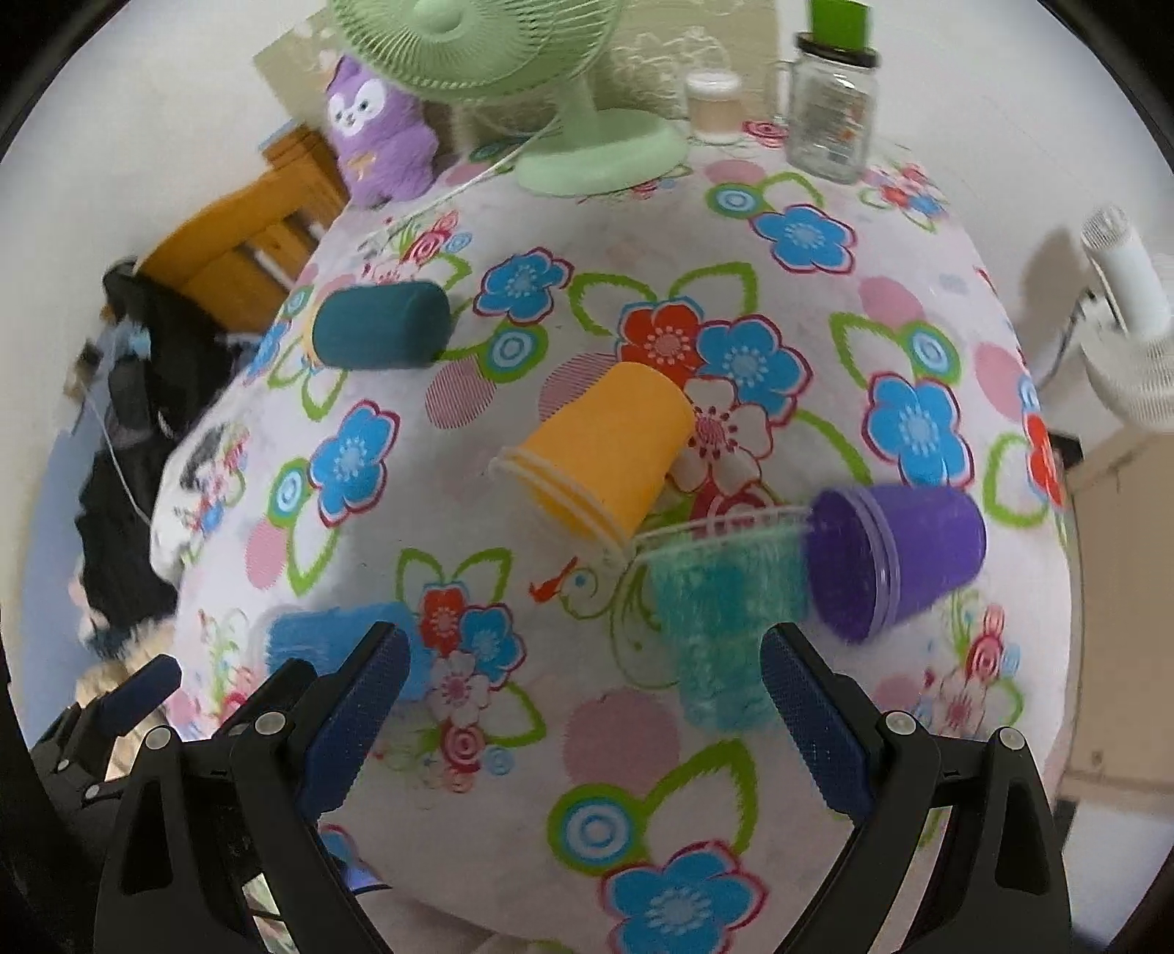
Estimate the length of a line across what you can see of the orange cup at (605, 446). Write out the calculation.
Physical span ≈ 5.6 cm
Edge pixels: (550, 417), (663, 478)
Apparent span = √((663 - 550)² + (478 - 417)²) = 128 px
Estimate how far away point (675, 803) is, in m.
0.180
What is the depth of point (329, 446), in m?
0.302
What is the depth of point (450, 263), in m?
0.337
